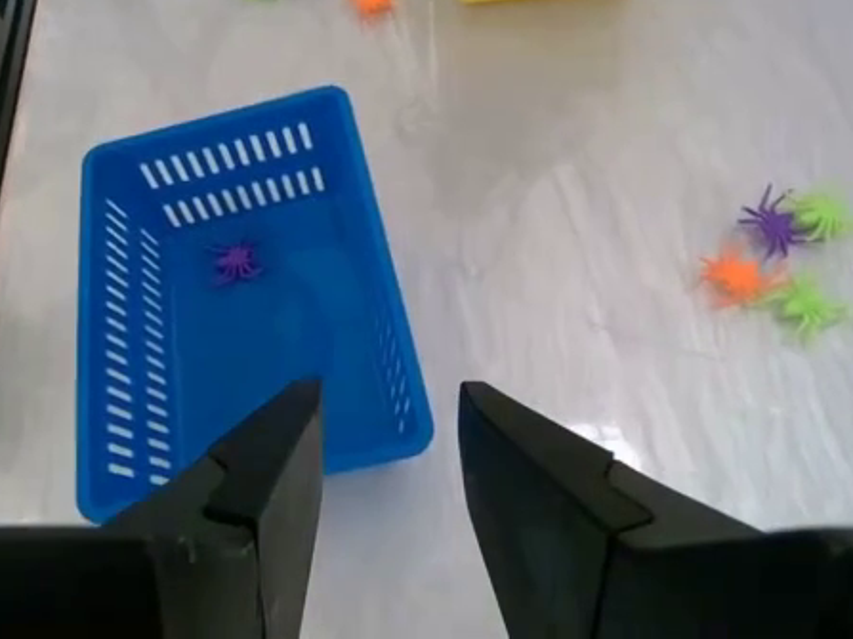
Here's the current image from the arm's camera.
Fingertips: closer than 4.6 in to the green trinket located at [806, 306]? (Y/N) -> N
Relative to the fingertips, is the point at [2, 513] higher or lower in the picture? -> lower
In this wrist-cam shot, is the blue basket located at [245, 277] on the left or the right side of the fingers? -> left
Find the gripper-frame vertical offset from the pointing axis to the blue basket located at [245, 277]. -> down 0.035 m
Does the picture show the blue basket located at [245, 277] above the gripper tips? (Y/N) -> Y
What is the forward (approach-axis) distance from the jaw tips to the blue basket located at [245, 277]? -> 0.171 m
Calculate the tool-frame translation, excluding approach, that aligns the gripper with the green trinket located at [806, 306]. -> right 0.170 m and down 0.031 m
